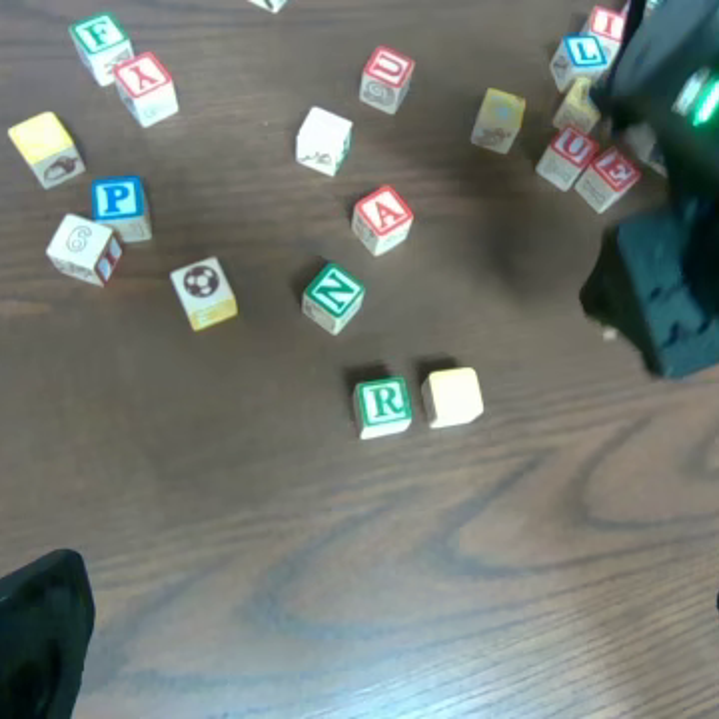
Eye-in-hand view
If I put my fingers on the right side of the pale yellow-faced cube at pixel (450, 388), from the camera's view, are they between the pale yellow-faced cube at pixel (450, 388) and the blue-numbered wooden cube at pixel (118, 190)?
No
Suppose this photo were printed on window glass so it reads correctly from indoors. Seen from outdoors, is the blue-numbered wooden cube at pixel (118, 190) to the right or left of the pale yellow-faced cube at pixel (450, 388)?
Right
